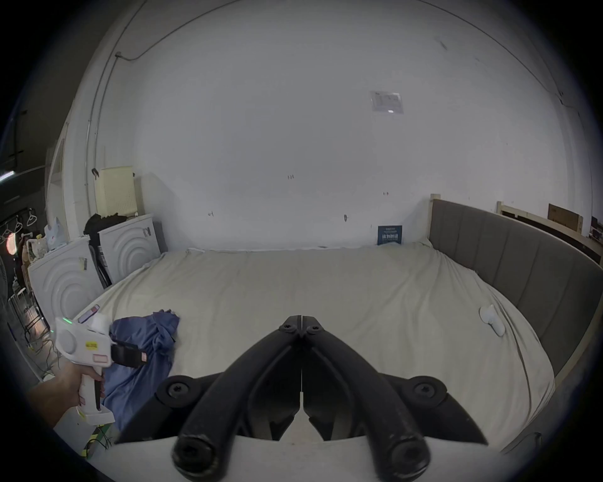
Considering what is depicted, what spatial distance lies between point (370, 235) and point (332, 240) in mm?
263

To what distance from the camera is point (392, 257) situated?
871mm

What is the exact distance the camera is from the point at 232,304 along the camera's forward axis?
59.4cm

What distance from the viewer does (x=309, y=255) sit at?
101.2 cm

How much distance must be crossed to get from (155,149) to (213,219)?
940 millimetres

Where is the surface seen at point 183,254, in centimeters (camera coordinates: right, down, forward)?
(-85.7, 9.3, 111.8)

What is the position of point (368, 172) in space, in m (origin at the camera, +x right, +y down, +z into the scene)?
(0.424, -0.431, 1.022)

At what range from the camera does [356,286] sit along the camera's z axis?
0.657 metres

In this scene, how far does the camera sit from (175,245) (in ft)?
4.525

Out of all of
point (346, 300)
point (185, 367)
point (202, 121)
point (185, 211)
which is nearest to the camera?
point (185, 367)

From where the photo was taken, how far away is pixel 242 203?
1.177m

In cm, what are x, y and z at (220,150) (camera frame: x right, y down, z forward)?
(-57.1, -64.4, 107.7)

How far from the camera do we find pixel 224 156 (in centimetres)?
109.0

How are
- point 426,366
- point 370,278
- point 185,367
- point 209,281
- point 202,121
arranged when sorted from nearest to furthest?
1. point 426,366
2. point 185,367
3. point 370,278
4. point 209,281
5. point 202,121

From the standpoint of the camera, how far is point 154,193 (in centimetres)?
125.1

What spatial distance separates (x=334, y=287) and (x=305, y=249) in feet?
1.514

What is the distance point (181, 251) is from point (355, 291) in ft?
4.120

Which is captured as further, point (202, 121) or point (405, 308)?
point (202, 121)

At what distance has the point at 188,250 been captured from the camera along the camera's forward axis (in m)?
1.177

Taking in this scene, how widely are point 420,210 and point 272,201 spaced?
1.009 m

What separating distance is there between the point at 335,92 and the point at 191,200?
131.3cm

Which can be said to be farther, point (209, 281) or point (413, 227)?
point (413, 227)

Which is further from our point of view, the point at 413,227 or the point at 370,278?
the point at 413,227
